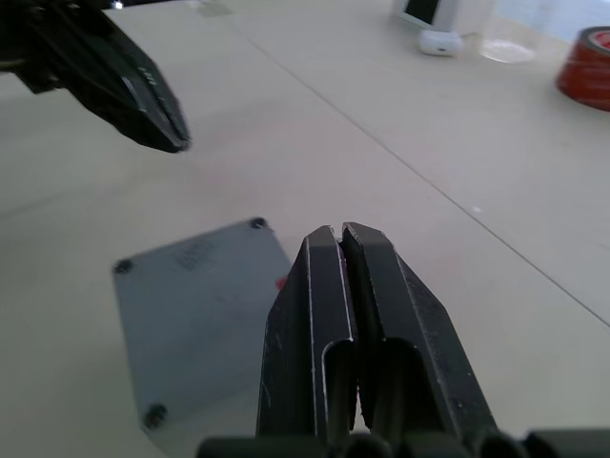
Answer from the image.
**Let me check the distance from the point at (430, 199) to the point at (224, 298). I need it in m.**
0.185 metres.

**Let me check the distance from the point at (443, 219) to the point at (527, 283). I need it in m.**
0.066 metres.

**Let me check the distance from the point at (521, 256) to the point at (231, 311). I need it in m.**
0.195 metres.

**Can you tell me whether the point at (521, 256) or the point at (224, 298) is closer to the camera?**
The point at (224, 298).

